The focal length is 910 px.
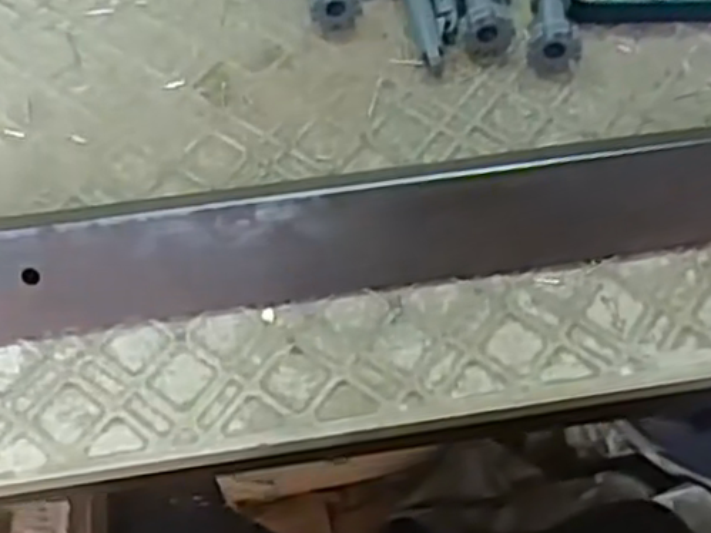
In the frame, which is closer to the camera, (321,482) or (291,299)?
(291,299)

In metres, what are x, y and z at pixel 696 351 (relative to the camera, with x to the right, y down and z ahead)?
(0.110, 0.027, 0.294)

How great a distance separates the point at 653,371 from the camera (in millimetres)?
291

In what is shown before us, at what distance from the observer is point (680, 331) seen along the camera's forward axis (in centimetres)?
29.7

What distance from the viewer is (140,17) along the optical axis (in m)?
0.376

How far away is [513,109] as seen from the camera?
346 millimetres

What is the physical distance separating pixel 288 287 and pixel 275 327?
0.046 feet

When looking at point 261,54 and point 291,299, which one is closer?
point 291,299

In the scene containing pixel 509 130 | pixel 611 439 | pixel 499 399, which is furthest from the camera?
pixel 611 439

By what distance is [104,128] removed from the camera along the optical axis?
0.347 m

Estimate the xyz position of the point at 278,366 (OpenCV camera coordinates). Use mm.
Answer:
(-25, 32, 297)

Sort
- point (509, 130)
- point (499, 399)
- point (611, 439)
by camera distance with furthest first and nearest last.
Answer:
point (611, 439) → point (509, 130) → point (499, 399)

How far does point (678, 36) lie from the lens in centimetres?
36.0

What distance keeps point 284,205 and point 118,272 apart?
0.058 metres

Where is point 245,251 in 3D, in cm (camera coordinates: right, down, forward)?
(-3.6, -0.5, 30.2)

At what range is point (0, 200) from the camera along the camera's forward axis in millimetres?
333

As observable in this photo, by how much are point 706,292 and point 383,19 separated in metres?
0.166

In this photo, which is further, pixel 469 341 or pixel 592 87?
pixel 592 87

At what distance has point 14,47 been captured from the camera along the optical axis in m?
0.370

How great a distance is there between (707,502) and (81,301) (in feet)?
2.388

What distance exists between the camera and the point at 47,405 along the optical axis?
29.3 cm

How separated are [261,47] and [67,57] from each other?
3.05 inches
